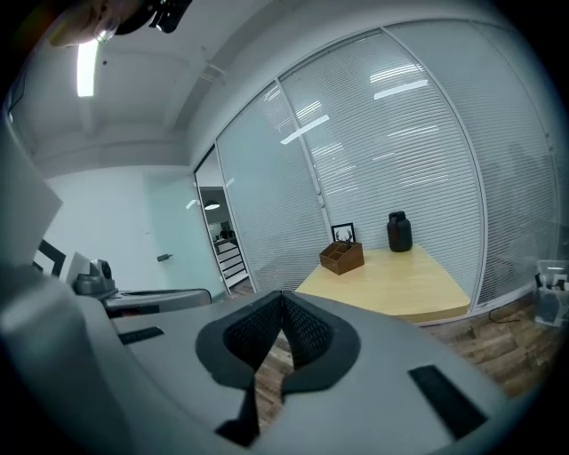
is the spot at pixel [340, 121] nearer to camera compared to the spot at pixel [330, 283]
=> No.
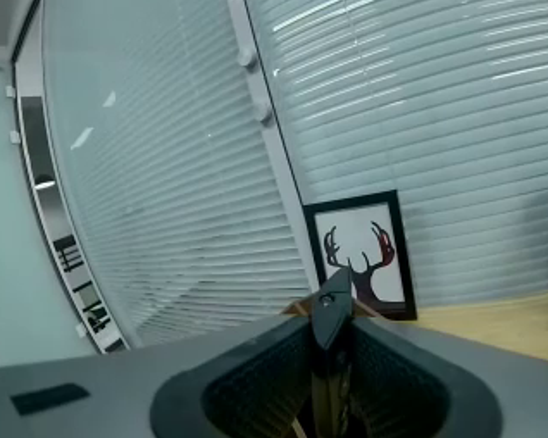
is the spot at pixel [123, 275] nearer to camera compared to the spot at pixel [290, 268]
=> No.
